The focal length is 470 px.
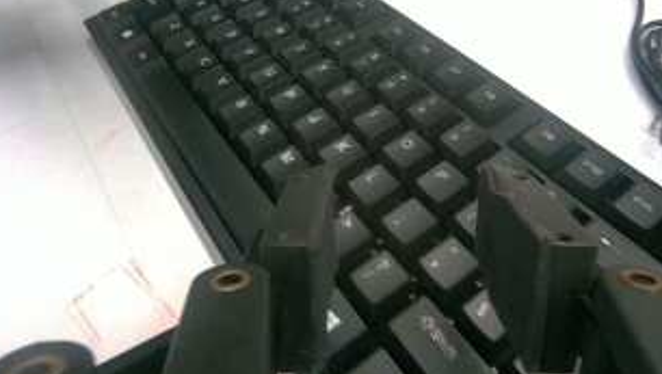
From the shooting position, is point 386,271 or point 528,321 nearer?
point 528,321

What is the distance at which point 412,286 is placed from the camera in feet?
0.46

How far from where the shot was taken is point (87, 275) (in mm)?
180

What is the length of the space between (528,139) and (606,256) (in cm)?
5.1

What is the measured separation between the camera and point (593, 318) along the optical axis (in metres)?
0.07

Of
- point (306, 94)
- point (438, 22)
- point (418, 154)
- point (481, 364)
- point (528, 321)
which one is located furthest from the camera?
point (438, 22)

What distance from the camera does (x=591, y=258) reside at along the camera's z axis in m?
0.07

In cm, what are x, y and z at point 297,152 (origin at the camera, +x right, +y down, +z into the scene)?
(-1.2, -1.3, 17.6)

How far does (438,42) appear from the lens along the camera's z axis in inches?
8.05

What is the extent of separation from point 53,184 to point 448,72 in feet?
0.57

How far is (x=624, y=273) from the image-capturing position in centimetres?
6.5

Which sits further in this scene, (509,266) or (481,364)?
(481,364)

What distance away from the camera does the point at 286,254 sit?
0.245 ft

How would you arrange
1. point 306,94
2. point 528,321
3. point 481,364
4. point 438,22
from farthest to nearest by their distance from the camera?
point 438,22
point 306,94
point 481,364
point 528,321

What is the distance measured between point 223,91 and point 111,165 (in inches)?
2.37

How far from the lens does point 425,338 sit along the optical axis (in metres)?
0.13

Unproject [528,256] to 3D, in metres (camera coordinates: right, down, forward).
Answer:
(0.031, 0.011, 0.072)

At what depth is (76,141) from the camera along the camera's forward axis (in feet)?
0.74

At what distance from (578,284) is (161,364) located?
6.1 cm

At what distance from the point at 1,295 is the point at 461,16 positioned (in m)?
0.24

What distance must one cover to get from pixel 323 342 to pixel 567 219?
1.79 inches

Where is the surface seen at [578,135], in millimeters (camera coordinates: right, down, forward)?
(89, -19, 162)
